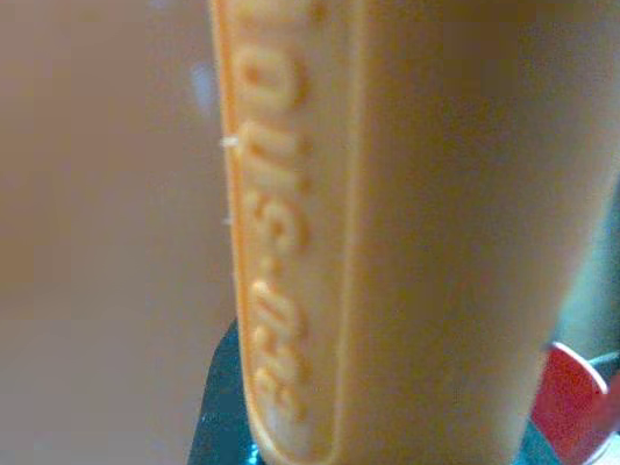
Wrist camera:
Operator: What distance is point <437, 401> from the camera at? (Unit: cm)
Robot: It's about 6.2 cm away.
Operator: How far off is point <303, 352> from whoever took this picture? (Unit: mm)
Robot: 66 mm from the camera.
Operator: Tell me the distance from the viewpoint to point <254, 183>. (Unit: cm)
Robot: 6.0 cm or so.
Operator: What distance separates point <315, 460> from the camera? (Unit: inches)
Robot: 2.7 in or so.
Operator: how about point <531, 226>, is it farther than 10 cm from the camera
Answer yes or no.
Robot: no
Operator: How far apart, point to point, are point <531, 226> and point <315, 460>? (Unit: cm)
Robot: I'd say 4.4 cm.
